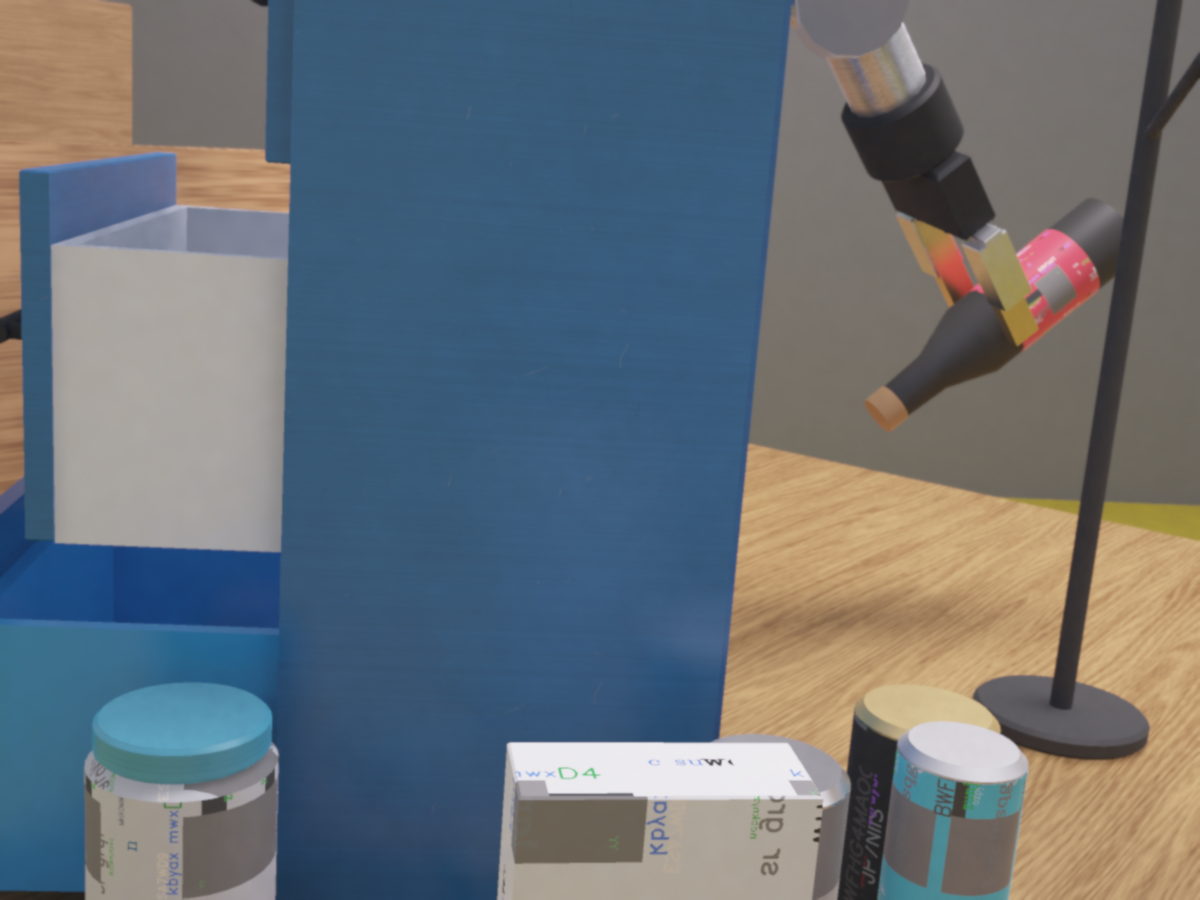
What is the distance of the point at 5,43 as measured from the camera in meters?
2.33

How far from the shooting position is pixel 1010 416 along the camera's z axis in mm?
4255

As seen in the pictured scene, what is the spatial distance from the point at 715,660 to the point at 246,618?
14.96 inches

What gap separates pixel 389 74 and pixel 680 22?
0.400ft

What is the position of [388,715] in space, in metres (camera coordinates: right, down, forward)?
(-0.096, 0.121, 0.648)

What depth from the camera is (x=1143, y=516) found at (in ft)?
13.81

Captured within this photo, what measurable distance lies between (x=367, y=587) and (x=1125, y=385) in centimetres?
402.0

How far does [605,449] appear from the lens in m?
0.63

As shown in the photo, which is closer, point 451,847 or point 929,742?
point 929,742

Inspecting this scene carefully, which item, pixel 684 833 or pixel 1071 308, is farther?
pixel 1071 308

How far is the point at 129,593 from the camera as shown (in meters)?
0.90

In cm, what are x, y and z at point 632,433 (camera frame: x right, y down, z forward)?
(1.4, -0.7, 62.8)

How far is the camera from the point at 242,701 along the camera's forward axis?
1.975 ft

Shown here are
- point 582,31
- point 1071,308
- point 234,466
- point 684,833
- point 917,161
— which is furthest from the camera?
point 1071,308

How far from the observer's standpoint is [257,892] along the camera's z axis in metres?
0.59

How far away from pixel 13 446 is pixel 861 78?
697 millimetres

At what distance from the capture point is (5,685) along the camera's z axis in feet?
2.10
